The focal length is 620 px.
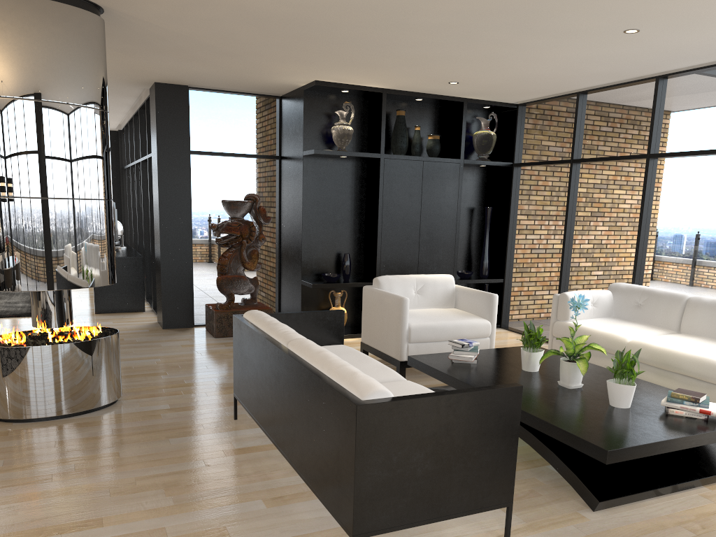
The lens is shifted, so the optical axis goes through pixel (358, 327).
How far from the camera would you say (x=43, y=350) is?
4.08 metres

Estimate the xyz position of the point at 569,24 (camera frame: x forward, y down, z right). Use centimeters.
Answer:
(414, -204, 142)

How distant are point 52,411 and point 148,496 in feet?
4.72

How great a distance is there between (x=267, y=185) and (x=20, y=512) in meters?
5.28

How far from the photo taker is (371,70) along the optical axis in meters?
5.76

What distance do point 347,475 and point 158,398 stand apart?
2675 mm

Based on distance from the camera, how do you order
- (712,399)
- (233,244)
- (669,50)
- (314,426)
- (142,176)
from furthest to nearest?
(142,176) → (233,244) → (669,50) → (712,399) → (314,426)

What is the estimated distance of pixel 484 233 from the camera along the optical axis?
26.1 feet

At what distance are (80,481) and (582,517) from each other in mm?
2636

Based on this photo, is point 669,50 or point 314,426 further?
point 669,50

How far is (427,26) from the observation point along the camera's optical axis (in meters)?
4.31

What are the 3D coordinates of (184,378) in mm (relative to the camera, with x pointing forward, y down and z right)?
(5279, 436, -1480)

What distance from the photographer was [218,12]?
4120 mm

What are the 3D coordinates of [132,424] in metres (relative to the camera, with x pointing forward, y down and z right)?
(4.17, 0.66, -1.52)

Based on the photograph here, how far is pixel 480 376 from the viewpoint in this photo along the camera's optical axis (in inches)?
170

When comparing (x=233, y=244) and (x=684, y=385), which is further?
(x=233, y=244)

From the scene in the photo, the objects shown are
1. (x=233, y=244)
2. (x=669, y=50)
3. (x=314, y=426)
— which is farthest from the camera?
(x=233, y=244)

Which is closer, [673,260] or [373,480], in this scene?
[373,480]

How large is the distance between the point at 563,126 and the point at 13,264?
5.59 m

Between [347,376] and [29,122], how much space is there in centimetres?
273

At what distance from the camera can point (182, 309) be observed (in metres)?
7.27

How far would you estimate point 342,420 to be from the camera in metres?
2.52

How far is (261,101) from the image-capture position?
7.31 m
